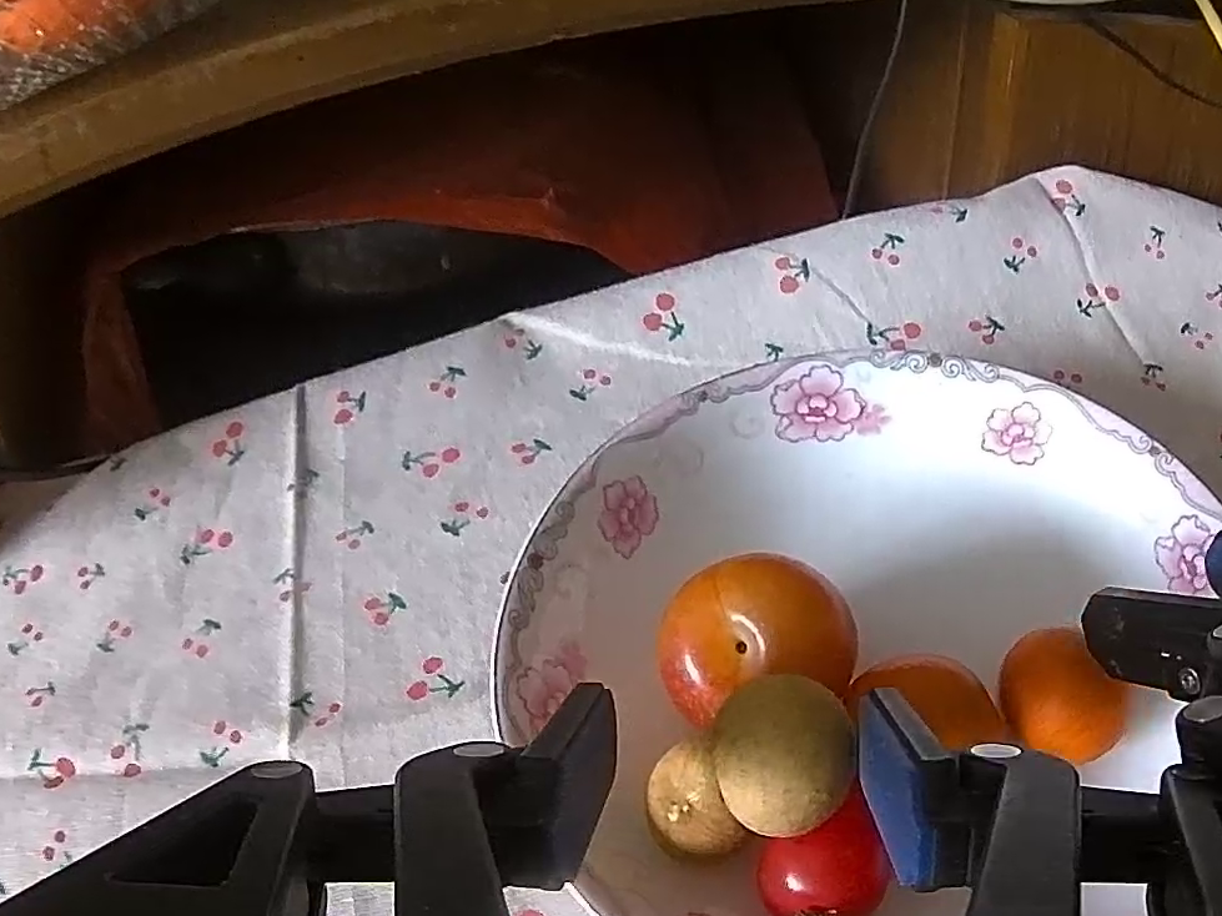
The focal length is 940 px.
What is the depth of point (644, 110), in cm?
37.9
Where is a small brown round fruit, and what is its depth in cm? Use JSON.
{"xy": [783, 740], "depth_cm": 16.3}
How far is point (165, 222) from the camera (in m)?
0.311
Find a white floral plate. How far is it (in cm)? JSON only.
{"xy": [964, 498], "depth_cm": 25.5}
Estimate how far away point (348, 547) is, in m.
0.261
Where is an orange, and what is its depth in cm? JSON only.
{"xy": [1060, 700], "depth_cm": 18.7}
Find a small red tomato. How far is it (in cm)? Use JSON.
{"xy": [824, 881], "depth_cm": 16.6}
